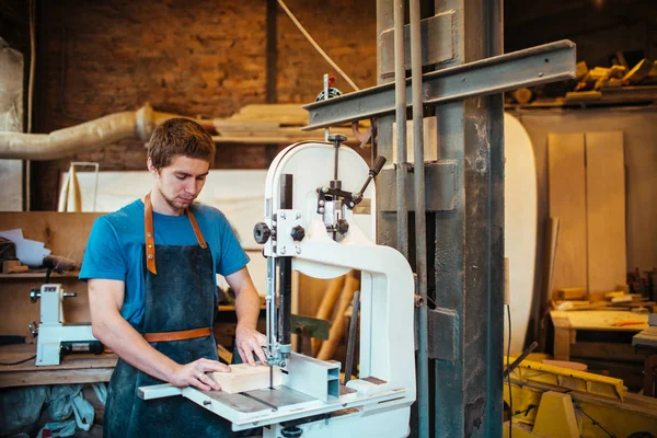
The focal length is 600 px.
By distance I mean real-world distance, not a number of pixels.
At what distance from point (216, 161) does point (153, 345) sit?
13.4ft

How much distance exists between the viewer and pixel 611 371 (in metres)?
4.15

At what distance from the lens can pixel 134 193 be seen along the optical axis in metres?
5.63

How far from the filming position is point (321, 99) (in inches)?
89.7

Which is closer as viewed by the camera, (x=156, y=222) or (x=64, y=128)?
(x=156, y=222)

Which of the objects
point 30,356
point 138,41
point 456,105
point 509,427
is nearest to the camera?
point 456,105

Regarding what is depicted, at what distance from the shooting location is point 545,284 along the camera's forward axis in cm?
489

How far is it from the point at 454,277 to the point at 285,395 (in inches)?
28.0

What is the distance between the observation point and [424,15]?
7.13 ft

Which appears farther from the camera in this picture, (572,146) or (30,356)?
(572,146)

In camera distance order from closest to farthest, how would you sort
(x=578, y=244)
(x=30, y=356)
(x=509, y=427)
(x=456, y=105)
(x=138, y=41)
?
(x=456, y=105) < (x=509, y=427) < (x=30, y=356) < (x=578, y=244) < (x=138, y=41)

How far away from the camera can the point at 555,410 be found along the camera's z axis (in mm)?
2652

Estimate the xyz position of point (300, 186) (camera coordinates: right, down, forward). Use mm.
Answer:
(-75, -87, 1618)

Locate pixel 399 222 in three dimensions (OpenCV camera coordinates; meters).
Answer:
(0.23, 0.01, 1.94)

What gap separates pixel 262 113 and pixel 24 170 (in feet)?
7.48

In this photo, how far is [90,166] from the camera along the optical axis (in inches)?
227

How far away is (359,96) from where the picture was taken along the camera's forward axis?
7.39 ft

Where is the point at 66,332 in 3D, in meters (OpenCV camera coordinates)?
(-1.30, 0.56, 2.99)

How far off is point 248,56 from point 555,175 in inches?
122

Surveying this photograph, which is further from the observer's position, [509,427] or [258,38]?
[258,38]

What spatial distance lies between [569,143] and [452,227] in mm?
3643

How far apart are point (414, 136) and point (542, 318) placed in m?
3.06

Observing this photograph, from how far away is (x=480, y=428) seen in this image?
205 cm
